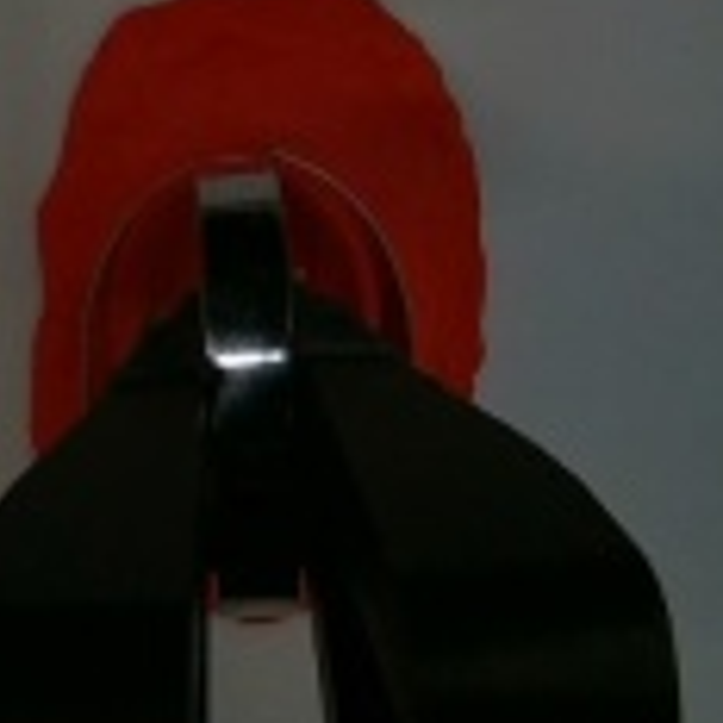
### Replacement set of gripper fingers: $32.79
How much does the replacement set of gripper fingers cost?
The replacement set of gripper fingers costs $32.79.

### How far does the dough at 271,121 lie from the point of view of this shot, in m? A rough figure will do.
0.20 metres or so.

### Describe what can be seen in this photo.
Two black gripper fingers reach in from the bottom, with a shiny metal strip between them. Beyond them is a flat, rounded red piece with an uneven edge and a curved line on it, lying on a plain grey surface. The picture is dim and a little blurry.

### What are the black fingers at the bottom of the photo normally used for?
They are normally used to grip and hold objects.

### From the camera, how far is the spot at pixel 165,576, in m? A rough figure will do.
The depth is 0.08 metres.

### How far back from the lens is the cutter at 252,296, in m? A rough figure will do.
0.11 metres from the camera.

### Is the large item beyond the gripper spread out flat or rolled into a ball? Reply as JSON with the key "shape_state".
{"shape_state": "flat"}

